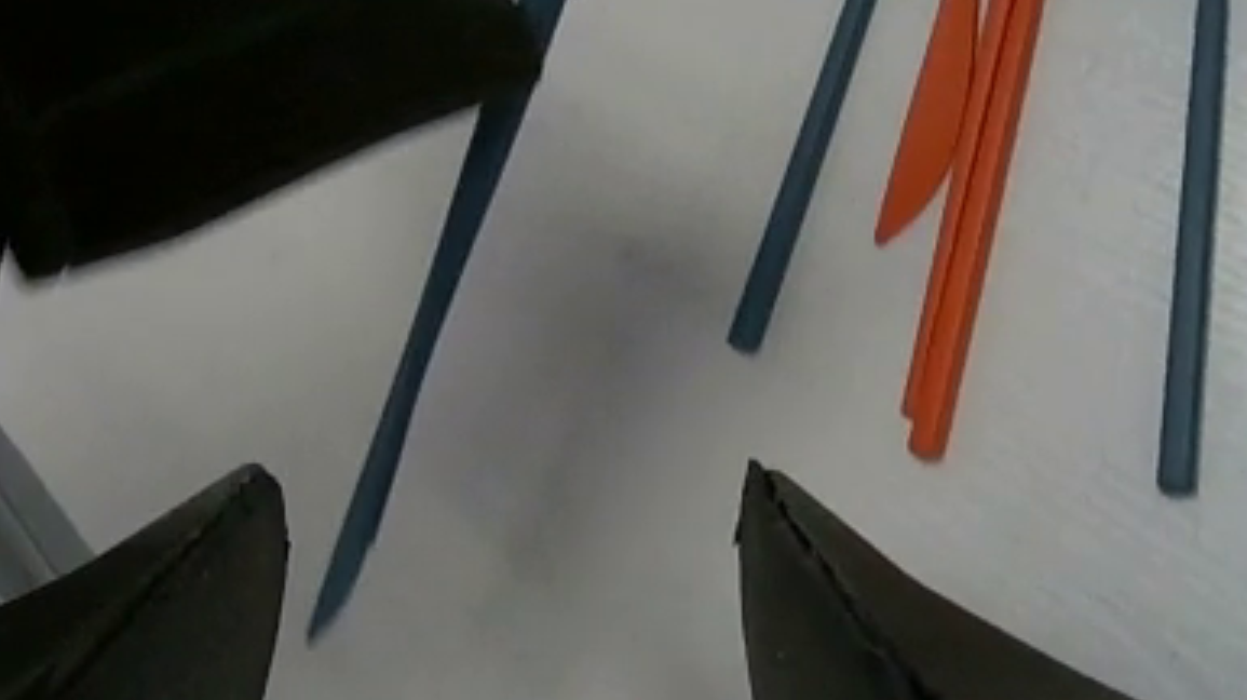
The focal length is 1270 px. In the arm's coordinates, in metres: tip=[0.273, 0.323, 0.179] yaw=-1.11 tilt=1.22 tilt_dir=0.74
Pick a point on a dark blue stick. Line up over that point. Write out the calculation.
Dark blue stick: pixel (493, 121)
Where the gripper would land: (978, 579)
Offset right in the image ≈ -0.033 m
Offset up in the image ≈ 0.069 m
Image right, in the arm's axes = (cos(yaw), sin(yaw)) = (cos(-1.11), sin(-1.11)) = (0.445, -0.896)
Image up, in the arm's axes = (-sin(yaw), cos(yaw)) = (0.896, 0.445)
Move = offset right × image right + offset up × image up = -0.033 × (0.445, -0.896) + 0.069 × (0.896, 0.445) = (0.047, 0.060) m
Goal = tip + move = (0.273, 0.323) + (0.047, 0.060) = (0.320, 0.383) m
Distance to move = √(0.047² + 0.060²) = 0.076 m
Lined up already (within 0.02 m)? 0.076 ≥ 0.02, so no
